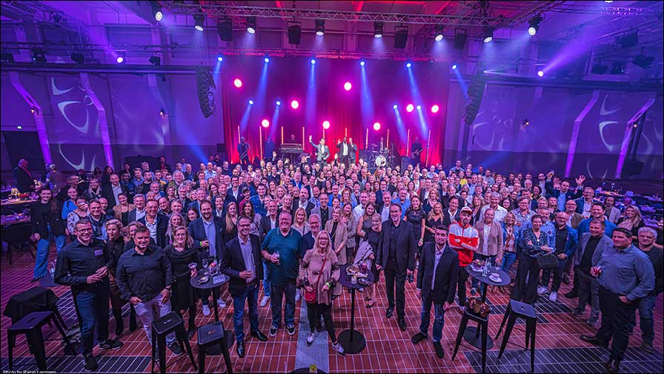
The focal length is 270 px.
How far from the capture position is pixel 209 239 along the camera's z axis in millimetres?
4867

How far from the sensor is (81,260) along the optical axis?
3.57 meters

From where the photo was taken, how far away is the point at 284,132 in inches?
618

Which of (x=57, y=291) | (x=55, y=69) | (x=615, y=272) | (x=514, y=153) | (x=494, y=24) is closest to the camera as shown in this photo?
(x=615, y=272)

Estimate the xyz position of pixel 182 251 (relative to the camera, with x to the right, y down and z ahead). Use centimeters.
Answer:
(-226, 97, 402)

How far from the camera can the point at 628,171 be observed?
15.8 metres

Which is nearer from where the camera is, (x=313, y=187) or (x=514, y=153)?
(x=313, y=187)

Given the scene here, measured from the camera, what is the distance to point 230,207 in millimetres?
4980

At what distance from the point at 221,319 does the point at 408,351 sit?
3.23 meters

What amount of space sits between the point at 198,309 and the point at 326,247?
120 inches

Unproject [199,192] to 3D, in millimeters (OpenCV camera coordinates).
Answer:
(-3058, 128, 6129)

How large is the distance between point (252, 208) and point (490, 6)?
12.5m

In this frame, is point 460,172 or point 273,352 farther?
point 460,172

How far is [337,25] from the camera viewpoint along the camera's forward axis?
14.7 metres

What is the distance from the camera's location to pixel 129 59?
1428cm

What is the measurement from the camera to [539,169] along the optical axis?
16.3 m

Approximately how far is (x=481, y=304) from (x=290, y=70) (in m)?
14.3

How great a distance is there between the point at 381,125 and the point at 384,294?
12167mm

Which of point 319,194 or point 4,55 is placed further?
point 4,55

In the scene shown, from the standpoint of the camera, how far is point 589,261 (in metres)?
4.70

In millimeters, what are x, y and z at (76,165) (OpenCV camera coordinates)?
(-14459, -1196, 15016)

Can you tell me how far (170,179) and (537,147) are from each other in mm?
19302

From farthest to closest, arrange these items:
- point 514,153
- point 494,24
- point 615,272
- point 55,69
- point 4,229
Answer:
1. point 514,153
2. point 55,69
3. point 494,24
4. point 4,229
5. point 615,272
